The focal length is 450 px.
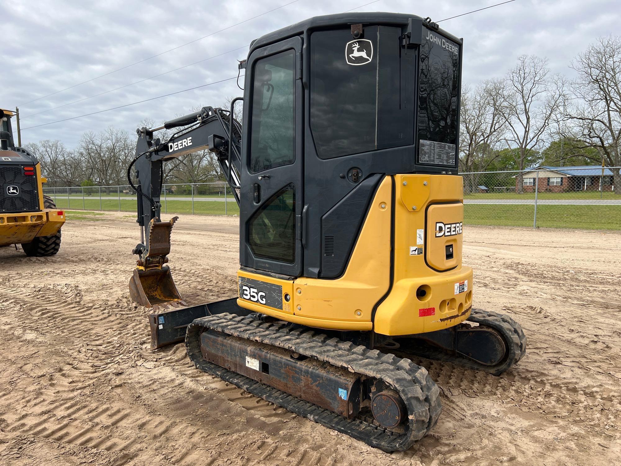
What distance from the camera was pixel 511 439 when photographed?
3.32 meters

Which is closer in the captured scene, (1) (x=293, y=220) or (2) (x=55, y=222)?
(1) (x=293, y=220)

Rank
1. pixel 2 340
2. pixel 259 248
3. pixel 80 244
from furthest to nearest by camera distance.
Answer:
pixel 80 244 → pixel 2 340 → pixel 259 248

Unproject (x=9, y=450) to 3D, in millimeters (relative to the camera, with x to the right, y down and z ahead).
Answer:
(-2155, 1559, 3225)

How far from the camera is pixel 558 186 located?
26.8m

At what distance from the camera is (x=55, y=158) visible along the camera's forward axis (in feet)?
246

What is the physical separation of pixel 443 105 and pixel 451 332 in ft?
7.23

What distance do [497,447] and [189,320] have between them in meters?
3.38

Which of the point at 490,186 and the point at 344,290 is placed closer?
the point at 344,290

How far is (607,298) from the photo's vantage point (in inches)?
271

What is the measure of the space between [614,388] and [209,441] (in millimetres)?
3604

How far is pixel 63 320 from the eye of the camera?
19.9ft

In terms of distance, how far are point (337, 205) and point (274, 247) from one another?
0.77 m

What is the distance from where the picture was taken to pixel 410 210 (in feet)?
10.9

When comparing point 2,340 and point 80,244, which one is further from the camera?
point 80,244

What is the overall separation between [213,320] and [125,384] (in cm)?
99

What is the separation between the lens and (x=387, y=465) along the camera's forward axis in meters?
3.01

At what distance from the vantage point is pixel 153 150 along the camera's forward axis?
6.16 meters

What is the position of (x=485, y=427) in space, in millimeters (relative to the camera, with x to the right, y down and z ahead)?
(1352, 1505, 3477)

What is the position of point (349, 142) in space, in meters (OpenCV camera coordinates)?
(0.30, -0.69, 3.45)

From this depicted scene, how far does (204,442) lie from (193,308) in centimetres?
206

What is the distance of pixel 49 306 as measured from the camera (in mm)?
6688

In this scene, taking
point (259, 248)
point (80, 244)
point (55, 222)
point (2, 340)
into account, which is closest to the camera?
point (259, 248)
